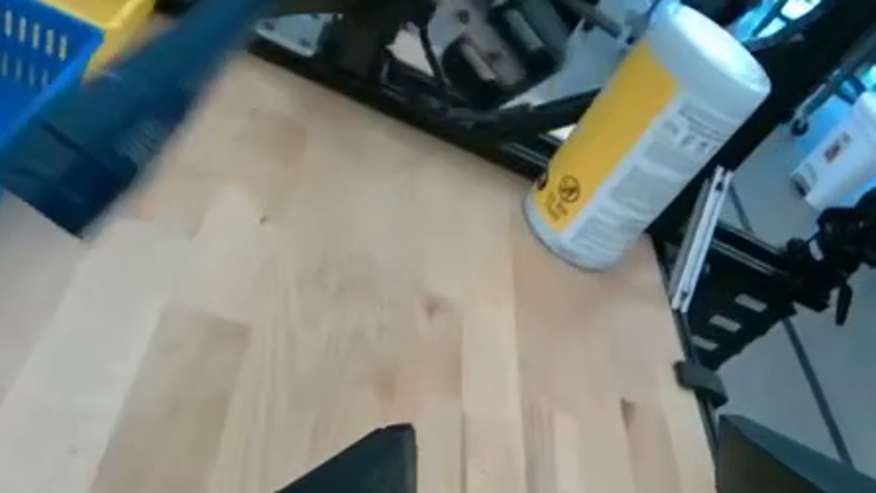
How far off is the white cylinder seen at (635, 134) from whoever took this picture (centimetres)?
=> 50.2 centimetres
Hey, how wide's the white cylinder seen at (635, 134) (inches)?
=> 4.0 inches
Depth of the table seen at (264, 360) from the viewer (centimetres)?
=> 36.7 centimetres
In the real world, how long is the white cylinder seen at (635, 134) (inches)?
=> 8.7 inches
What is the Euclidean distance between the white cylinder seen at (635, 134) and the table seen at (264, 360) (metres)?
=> 0.326 metres
